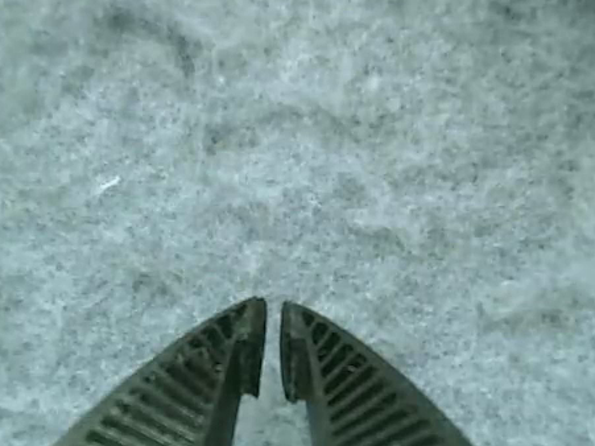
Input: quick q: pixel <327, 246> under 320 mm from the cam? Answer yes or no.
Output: Yes
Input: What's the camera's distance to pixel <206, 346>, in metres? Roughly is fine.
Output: 0.11 m
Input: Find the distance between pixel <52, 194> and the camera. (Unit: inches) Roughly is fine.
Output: 6 in
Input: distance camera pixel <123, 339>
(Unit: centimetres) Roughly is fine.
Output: 14 cm
